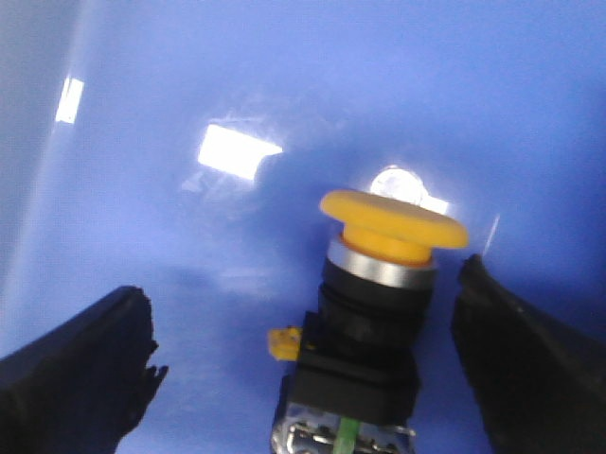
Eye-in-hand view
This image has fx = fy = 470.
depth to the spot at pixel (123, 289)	11.3cm
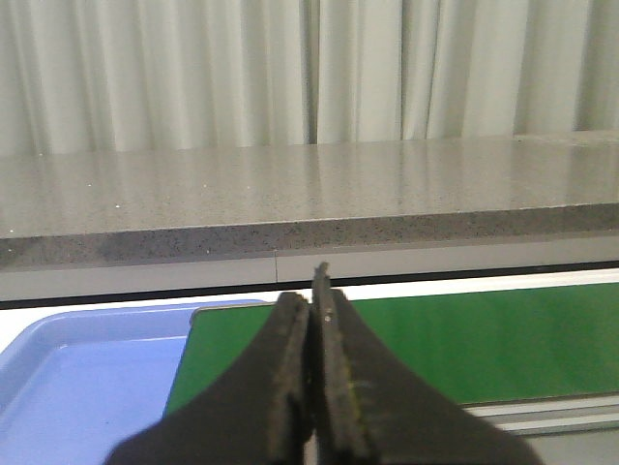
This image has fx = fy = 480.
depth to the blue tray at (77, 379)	44.7cm
